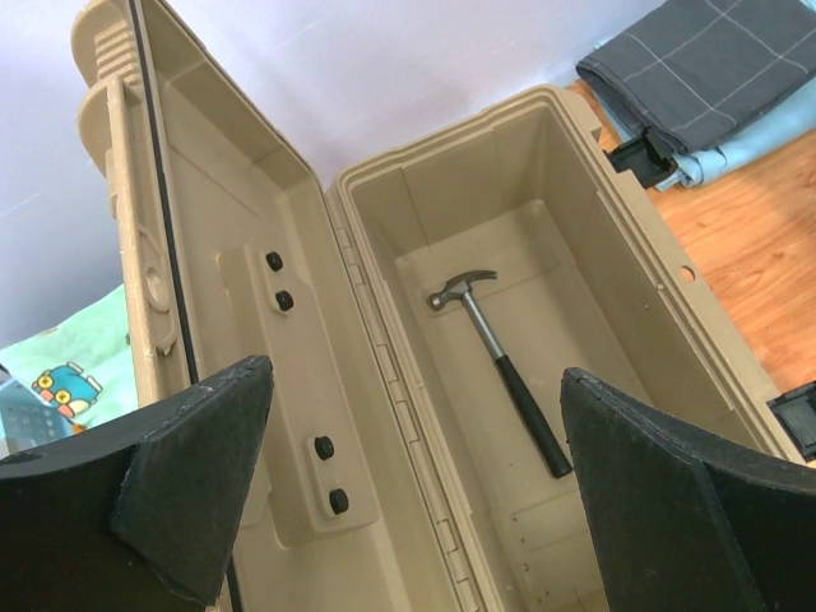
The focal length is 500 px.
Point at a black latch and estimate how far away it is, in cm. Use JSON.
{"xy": [647, 156], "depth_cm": 46.4}
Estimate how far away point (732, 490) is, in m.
0.067
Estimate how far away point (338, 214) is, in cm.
45.4
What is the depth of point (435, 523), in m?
0.343
